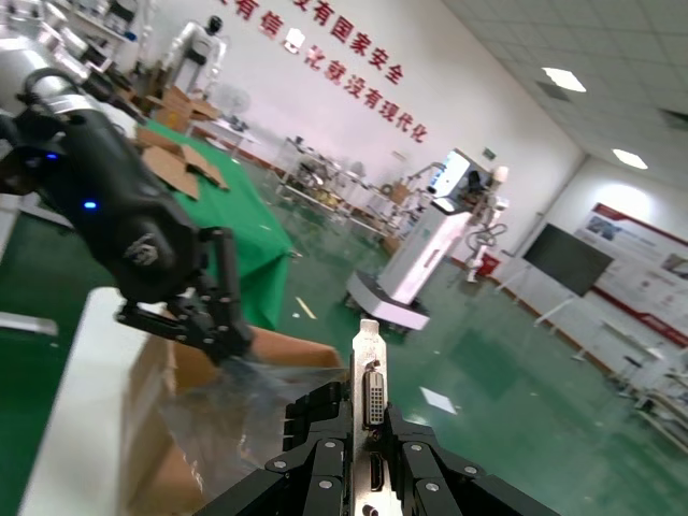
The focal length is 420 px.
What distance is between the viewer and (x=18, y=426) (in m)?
1.223

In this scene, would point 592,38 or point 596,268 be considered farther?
point 596,268

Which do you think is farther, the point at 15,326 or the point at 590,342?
the point at 590,342

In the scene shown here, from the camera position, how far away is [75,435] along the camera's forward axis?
547mm

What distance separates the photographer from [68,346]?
5.160 feet

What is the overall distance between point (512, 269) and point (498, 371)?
4.071 metres

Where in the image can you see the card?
(368, 413)

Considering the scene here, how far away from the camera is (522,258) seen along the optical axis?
7.767 meters

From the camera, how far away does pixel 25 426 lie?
123.1 centimetres

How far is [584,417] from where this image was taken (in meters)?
4.455

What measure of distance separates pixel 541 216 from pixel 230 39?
618.6cm

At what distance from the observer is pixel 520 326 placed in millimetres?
6818

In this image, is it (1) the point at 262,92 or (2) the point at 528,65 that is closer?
(1) the point at 262,92

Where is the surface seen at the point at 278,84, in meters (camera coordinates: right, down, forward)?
(-0.917, -2.405, 5.721)

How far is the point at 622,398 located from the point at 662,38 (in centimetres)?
464.6

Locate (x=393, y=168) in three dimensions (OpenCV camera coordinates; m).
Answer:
(0.765, -1.486, 6.772)

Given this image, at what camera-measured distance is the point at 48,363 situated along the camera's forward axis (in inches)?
57.51

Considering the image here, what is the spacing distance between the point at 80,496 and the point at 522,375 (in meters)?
4.763
